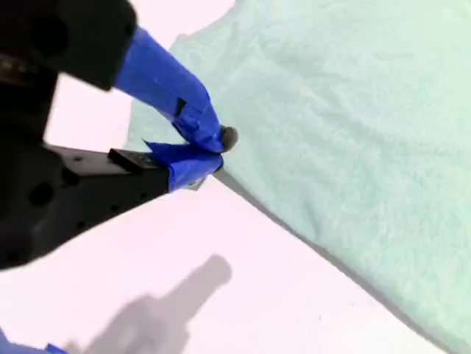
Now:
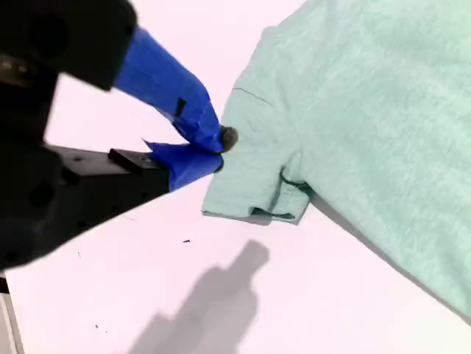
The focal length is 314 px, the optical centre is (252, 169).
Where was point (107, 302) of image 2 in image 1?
out of view
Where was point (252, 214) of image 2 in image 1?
hidden
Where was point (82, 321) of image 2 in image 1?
out of view
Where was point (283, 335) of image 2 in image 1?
[167, 287]
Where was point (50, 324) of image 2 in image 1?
out of view
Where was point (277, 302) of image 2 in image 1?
[166, 262]
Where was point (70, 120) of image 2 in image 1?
out of view
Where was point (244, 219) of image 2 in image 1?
hidden
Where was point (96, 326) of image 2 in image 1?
out of view
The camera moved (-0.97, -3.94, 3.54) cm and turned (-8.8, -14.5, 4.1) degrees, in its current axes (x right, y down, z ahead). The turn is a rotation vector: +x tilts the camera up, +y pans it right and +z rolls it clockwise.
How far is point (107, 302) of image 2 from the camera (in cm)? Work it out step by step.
Match in image 1: out of view, so can't triangulate
Depth ≈ 20.3 cm
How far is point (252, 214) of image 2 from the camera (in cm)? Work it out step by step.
Match in image 1: hidden, so can't triangulate
Depth ≈ 18.0 cm
